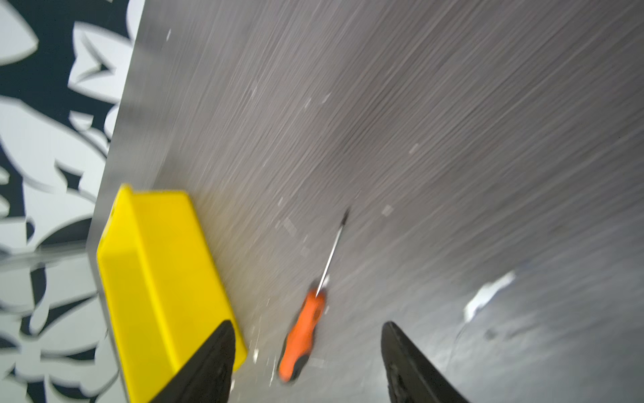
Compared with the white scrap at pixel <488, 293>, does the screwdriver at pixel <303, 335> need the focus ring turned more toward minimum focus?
no
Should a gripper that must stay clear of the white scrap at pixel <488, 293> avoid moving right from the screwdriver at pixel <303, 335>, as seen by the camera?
yes
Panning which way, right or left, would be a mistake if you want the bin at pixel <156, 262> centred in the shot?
right
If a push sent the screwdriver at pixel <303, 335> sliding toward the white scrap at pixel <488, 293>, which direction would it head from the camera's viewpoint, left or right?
right
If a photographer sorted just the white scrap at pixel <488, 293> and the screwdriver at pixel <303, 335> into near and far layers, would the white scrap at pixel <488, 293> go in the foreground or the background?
the foreground
